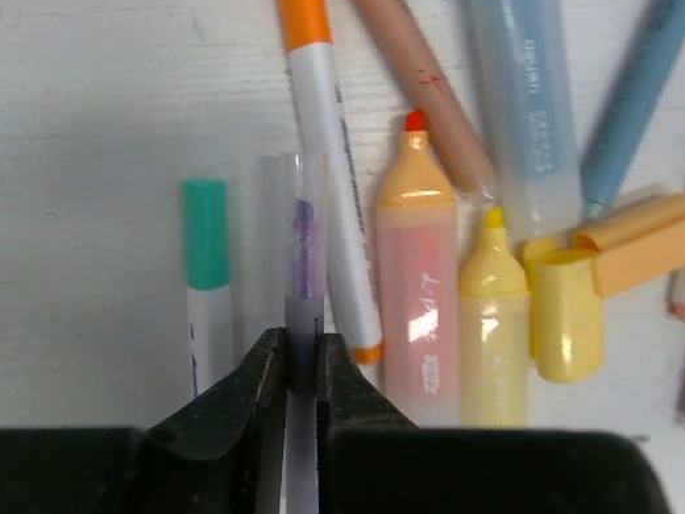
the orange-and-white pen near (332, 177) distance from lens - 14.6 centimeters
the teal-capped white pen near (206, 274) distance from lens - 14.6 centimeters
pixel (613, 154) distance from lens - 16.3 centimeters
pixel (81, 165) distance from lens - 14.0 centimeters
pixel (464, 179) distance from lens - 15.4 centimeters
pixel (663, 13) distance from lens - 15.9 centimeters
